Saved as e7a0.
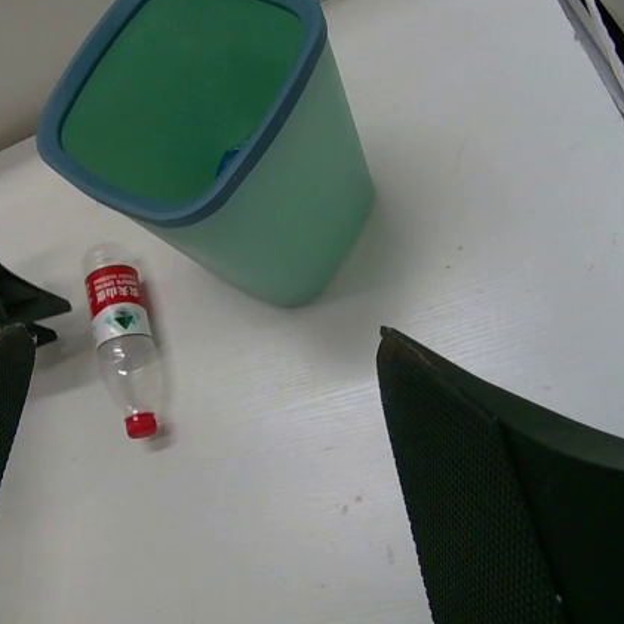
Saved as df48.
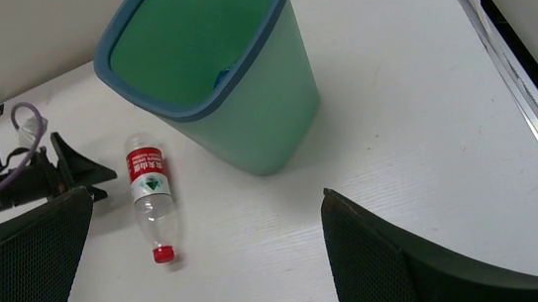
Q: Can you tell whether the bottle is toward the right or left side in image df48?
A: left
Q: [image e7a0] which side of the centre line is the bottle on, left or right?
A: left
